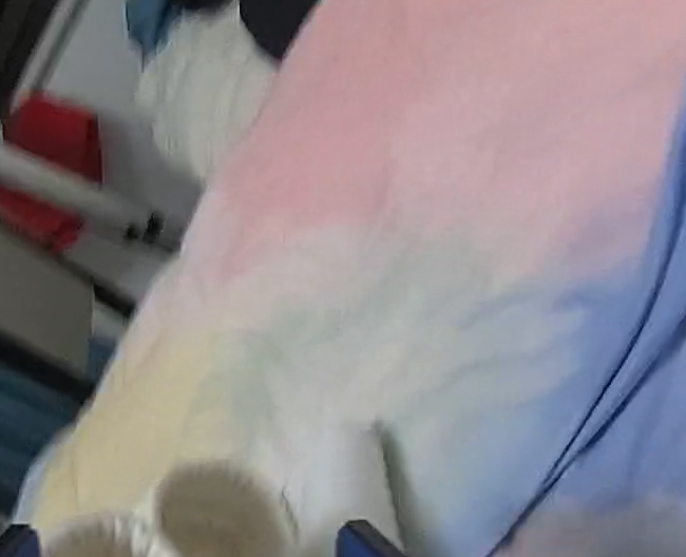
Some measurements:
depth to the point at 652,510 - 21.4cm
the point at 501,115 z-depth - 34.2cm
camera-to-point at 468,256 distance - 33.1cm
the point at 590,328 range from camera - 26.1cm
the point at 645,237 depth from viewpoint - 25.2cm
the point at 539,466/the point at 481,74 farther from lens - The point at 481,74
